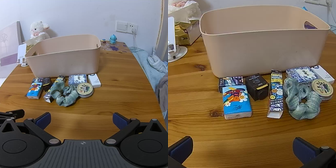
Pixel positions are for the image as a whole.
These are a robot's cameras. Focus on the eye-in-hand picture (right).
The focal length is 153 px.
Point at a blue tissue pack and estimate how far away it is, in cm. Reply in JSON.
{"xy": [236, 102], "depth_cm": 26.8}
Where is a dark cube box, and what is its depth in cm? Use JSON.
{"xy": [257, 86], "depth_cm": 27.8}
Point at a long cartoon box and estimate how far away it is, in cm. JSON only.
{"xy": [275, 94], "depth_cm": 27.6}
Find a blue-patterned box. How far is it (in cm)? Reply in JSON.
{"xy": [300, 74], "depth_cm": 31.3}
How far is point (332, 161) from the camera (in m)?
0.081
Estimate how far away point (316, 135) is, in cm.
24.1
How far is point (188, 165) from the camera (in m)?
0.215
